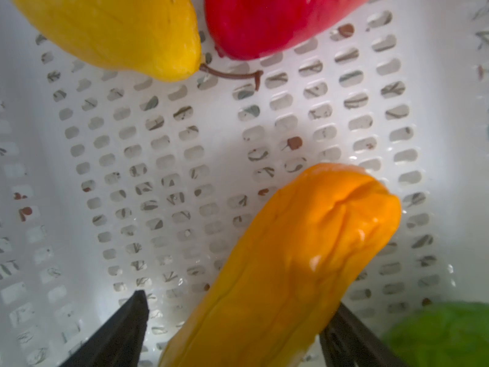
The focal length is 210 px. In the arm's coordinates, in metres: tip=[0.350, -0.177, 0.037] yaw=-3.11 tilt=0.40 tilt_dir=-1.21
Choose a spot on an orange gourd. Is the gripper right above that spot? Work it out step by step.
Orange gourd: at (327, 222)
Where the gripper would land: (233, 280)
Offset right in the image ≈ 0.033 m
Offset up in the image ≈ 0.043 m
Image right, in the arm's axes = (cos(yaw), sin(yaw)) = (cos(-3.11), sin(-3.11)) = (-1.000, -0.032)
Image up, in the arm's axes = (-sin(yaw), cos(yaw)) = (0.032, -1.000)
Move = offset right × image right + offset up × image up = 0.033 × (-1.000, -0.032) + 0.043 × (0.032, -1.000) = (-0.032, -0.044) m
Goal = tip + move = (0.350, -0.177) + (-0.032, -0.044) = (0.318, -0.221) m
Length of the move = √((-0.032)² + (-0.044)²) = 0.054 m
Lined up (within 0.02 m)? 0.054 ≥ 0.02, so no
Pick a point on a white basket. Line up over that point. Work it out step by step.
White basket: at (62, 133)
Where the gripper would land: (233, 280)
Offset right in the image ≈ -0.097 m
Offset up in the image ≈ 0.076 m
Image right, in the arm's axes = (cos(yaw), sin(yaw)) = (cos(-3.11), sin(-3.11)) = (-1.000, -0.032)
Image up, in the arm's axes = (-sin(yaw), cos(yaw)) = (0.032, -1.000)
Move = offset right × image right + offset up × image up = -0.097 × (-1.000, -0.032) + 0.076 × (0.032, -1.000) = (0.099, -0.073) m
Goal = tip + move = (0.350, -0.177) + (0.099, -0.073) = (0.449, -0.250) m
Length of the move = √(0.099² + (-0.073)²) = 0.123 m
Already lined up (within 0.02 m)? 0.123 ≥ 0.02, so no
